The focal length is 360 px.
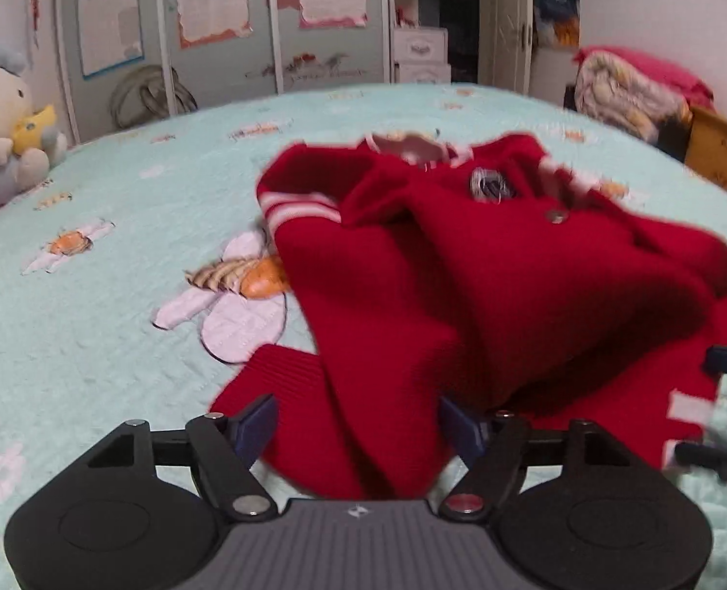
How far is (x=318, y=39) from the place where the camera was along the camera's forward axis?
180.6cm

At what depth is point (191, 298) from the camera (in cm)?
25.6

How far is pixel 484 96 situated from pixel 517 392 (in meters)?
1.277

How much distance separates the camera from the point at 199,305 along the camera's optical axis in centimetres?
25.0

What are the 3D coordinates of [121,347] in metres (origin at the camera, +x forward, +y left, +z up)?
(0.215, 0.173, -0.036)

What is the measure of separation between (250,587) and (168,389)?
0.584ft

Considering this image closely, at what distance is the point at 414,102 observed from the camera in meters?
0.926

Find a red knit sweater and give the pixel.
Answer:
(461, 274)

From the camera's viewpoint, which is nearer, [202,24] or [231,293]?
[231,293]

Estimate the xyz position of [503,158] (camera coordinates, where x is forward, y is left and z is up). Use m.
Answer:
(0.363, -0.156, 0.154)

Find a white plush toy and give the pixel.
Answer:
(4, 123)

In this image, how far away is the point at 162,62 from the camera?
5.253 feet

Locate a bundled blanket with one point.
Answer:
(626, 94)

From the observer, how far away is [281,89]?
194.7 centimetres

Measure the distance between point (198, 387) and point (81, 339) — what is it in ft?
0.427

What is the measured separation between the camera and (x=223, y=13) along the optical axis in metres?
1.548

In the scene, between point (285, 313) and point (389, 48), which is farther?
point (389, 48)

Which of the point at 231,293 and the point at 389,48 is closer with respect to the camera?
the point at 231,293

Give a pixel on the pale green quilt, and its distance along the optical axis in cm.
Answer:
(96,322), 23.6 cm

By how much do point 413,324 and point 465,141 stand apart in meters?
0.508

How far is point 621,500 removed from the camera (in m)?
0.052

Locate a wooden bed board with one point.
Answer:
[718,152]
